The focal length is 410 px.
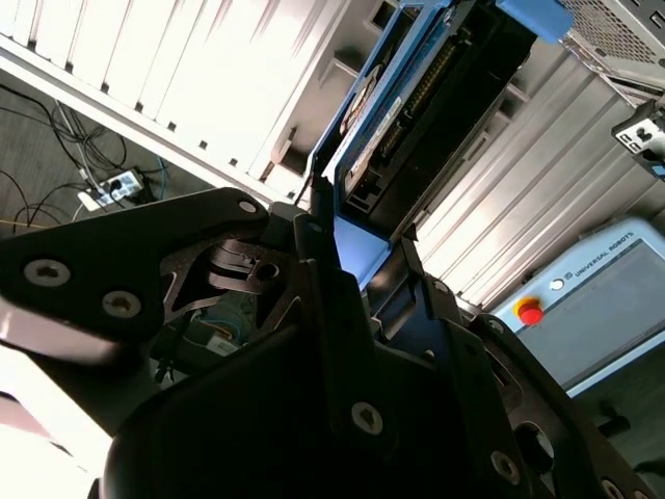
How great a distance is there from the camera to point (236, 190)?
110mm

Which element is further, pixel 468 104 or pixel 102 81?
pixel 102 81

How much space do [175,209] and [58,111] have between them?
4.898 feet

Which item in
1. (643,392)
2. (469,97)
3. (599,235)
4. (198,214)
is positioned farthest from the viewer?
(643,392)

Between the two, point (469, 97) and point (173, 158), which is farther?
point (173, 158)

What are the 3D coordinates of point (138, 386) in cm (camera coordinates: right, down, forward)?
(-3.2, 2.3, 6.7)

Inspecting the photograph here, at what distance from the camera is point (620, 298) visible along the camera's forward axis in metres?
0.55

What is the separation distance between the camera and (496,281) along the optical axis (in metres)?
0.58

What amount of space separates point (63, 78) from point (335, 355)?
1.687 feet

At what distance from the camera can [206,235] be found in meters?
0.09

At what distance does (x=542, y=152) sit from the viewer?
48.0 centimetres

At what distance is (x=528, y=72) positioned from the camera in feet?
1.43

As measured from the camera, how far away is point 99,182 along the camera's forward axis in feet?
4.54

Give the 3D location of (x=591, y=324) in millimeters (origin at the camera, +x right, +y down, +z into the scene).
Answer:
(372, 111, 581)

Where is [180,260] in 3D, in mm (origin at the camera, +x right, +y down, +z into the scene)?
(-32, 3, 88)

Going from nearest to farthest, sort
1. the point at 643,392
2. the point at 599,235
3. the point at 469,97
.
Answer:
the point at 469,97, the point at 599,235, the point at 643,392

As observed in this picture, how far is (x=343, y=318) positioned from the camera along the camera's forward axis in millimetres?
84

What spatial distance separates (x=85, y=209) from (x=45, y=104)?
1.171ft

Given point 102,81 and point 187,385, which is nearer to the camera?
point 187,385

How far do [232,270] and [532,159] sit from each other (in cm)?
47.6

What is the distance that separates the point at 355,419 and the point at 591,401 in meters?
2.35

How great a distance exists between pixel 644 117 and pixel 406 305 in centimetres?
32.9

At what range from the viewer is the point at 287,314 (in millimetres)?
96
